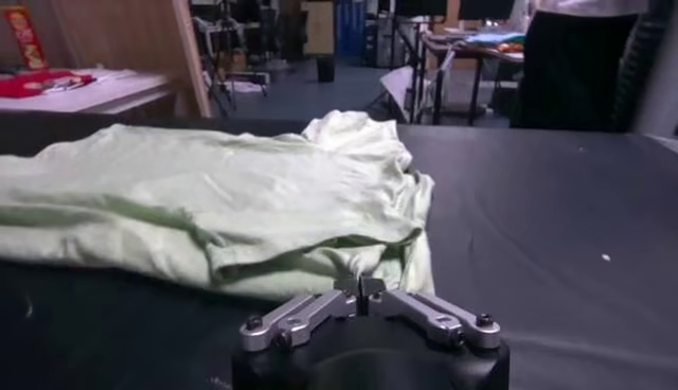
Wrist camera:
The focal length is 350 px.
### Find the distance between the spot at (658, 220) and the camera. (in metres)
The spot at (658, 220) sits about 0.339 m away.

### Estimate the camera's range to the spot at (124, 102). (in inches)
It's roughly 39.0 in from the lens.

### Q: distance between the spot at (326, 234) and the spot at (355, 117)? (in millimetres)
It comes to 364 mm.

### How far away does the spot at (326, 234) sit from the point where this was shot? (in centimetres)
Looks like 26.5 cm.

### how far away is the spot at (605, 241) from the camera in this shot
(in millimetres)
The camera is 313 mm from the spot at (605, 241).

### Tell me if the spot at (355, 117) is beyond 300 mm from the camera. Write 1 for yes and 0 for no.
1

